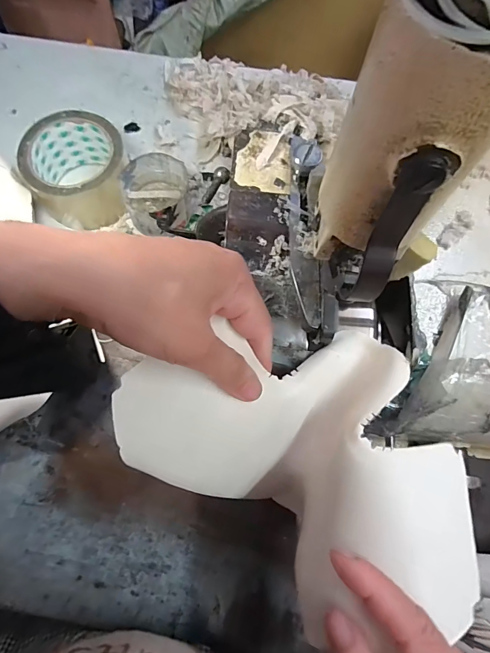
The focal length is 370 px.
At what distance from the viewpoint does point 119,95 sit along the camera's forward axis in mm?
475

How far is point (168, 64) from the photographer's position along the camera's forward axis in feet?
1.589

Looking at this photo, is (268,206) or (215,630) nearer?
(268,206)

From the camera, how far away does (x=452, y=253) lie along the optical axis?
0.263 metres

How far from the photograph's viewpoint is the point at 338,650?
16.9cm

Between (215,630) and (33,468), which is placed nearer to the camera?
(215,630)

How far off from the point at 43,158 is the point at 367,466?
41.8cm

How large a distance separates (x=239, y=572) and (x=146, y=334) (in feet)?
0.863

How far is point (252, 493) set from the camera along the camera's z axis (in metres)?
0.328

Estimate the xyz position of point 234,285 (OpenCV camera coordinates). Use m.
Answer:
(-0.005, -0.020, 0.184)

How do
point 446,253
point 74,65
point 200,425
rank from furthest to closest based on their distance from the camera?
1. point 74,65
2. point 446,253
3. point 200,425

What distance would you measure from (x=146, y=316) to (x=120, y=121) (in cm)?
40.6

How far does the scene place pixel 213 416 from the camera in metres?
0.211

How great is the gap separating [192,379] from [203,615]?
0.237 m

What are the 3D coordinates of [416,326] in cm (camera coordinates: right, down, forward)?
(11.1, 0.0, 24.4)

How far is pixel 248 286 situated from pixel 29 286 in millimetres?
97

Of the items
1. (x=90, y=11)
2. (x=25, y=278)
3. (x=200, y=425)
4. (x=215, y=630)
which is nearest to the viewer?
(x=25, y=278)

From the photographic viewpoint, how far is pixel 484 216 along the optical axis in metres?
0.274

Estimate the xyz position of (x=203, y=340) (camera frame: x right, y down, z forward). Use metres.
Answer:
(-0.019, 0.007, 0.168)

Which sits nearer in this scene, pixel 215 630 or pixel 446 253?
pixel 446 253

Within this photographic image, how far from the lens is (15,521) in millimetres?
320

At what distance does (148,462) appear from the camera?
0.209m

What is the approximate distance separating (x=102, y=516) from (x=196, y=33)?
82.7cm
